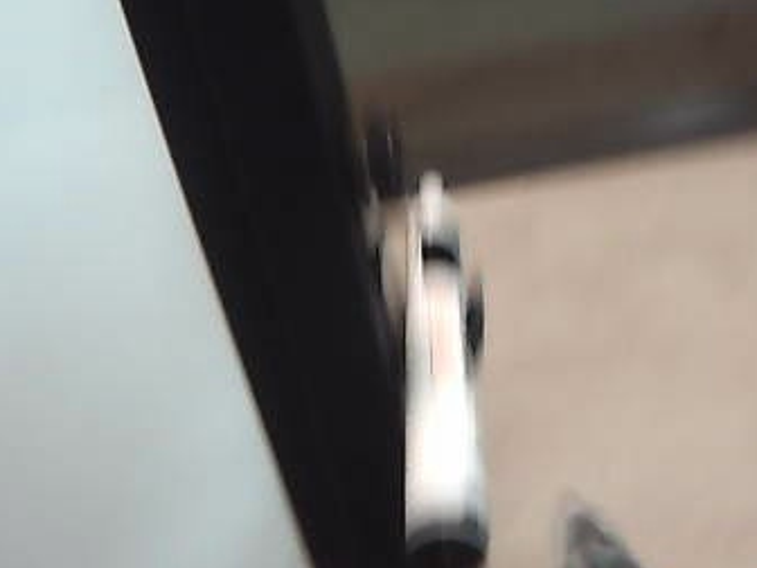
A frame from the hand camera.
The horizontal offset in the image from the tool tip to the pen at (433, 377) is 30 millimeters right.
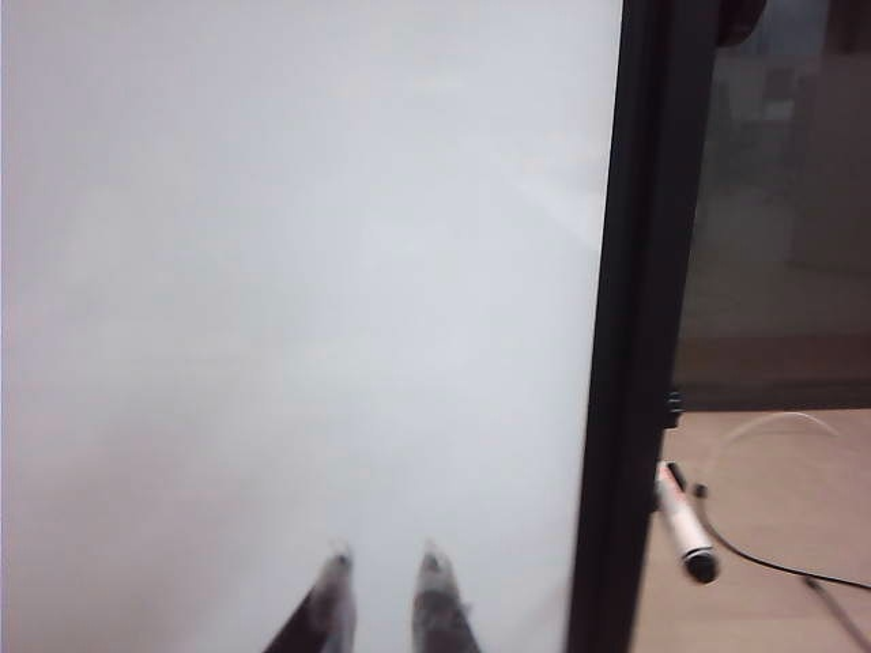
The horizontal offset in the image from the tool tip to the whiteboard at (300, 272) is 65 millimeters left.
